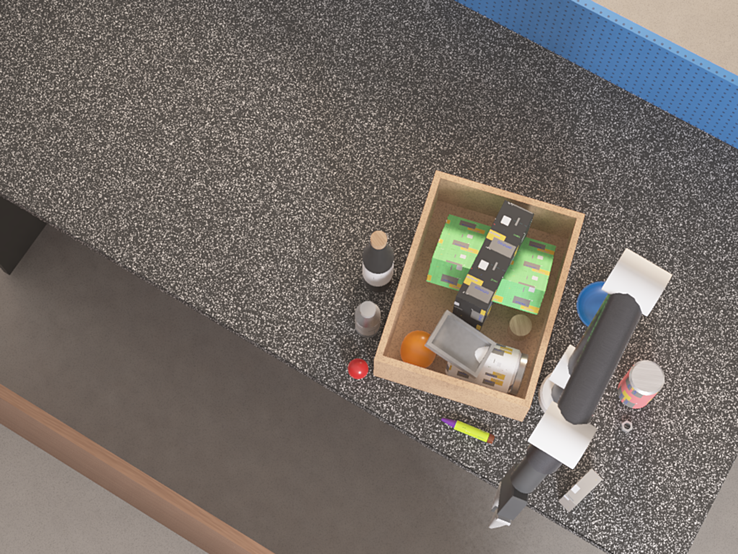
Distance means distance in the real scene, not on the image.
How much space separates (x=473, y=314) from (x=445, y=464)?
101.5 cm

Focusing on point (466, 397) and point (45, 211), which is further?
point (45, 211)

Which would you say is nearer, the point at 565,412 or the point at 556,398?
the point at 565,412

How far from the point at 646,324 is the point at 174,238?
958 mm

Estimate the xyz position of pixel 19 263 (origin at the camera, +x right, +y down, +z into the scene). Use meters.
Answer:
(-0.962, -0.037, 3.544)

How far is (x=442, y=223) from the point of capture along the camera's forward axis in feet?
8.551

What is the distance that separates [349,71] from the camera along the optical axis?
8.913 feet

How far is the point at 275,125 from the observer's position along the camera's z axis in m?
2.677

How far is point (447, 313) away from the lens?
7.975 feet

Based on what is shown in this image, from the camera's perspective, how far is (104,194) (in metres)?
2.627

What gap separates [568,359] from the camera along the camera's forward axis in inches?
90.05

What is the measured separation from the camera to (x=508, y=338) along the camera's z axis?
2.531 m

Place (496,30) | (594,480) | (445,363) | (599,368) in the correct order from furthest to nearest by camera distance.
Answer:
1. (496,30)
2. (445,363)
3. (594,480)
4. (599,368)

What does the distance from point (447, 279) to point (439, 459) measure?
1033 millimetres

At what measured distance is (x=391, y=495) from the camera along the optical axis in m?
3.348

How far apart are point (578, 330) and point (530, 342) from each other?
10.0 cm

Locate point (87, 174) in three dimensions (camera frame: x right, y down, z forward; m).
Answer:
(-0.576, -0.209, 2.641)

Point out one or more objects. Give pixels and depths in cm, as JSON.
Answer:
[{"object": "ball", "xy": [357, 368], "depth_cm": 247.4}, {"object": "can", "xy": [641, 384], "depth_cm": 238.1}]
